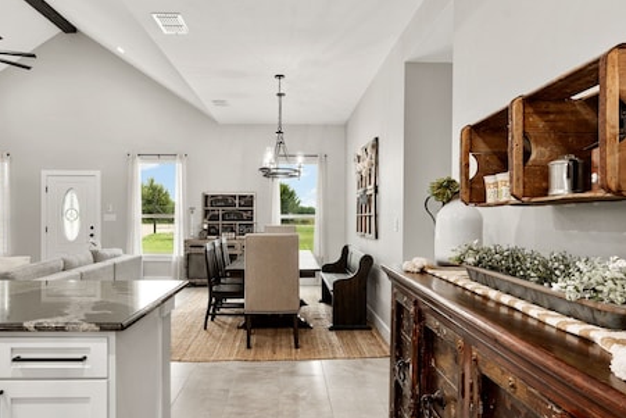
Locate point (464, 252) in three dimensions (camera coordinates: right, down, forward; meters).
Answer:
(0.56, 0.16, 1.82)

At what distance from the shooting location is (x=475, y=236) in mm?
2156

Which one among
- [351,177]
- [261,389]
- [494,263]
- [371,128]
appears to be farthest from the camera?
[351,177]

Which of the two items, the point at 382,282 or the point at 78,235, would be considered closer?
the point at 382,282

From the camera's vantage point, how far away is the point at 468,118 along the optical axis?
266 cm

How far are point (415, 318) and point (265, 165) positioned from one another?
15.2 ft

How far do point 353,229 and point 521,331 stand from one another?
667 cm

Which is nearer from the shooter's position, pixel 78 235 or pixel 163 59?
pixel 163 59

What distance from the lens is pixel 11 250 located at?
27.6 feet

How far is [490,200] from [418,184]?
2.55m

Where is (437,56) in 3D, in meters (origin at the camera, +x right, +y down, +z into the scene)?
(1.03, -1.27, 4.06)

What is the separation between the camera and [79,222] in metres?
8.49

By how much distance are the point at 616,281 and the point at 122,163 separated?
868cm

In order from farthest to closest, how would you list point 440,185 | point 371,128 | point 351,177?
point 351,177 > point 371,128 > point 440,185

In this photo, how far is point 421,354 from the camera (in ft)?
5.96

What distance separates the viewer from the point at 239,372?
3.87 meters

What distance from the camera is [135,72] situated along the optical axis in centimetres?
869

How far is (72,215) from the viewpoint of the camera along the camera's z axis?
28.0 ft

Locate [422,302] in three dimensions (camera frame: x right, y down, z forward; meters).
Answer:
(0.40, 0.34, 1.77)

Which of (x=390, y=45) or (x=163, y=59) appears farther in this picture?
(x=163, y=59)

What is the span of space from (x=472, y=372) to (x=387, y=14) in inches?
129

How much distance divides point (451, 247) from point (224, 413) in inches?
76.1

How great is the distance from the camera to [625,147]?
95 cm
